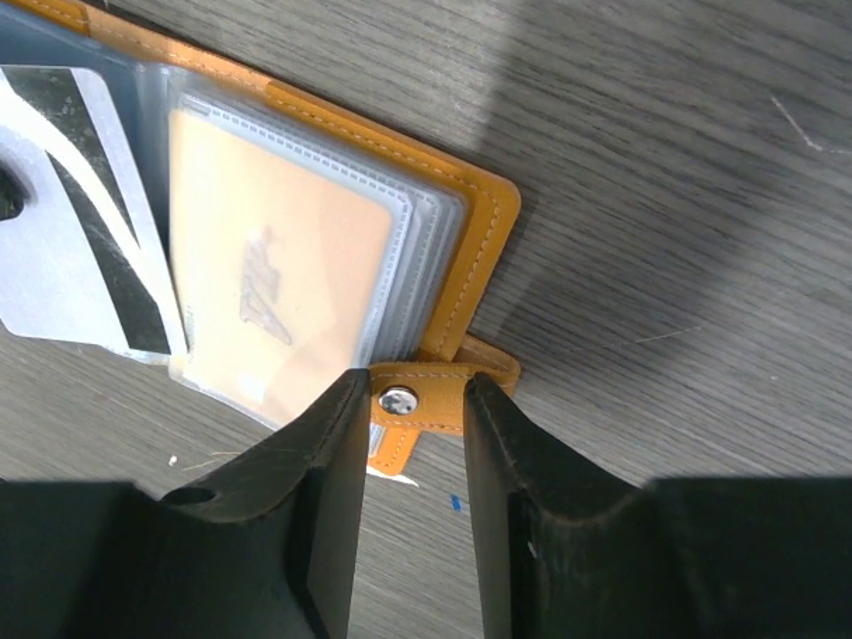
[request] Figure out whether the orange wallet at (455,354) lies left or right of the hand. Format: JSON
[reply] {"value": "right"}
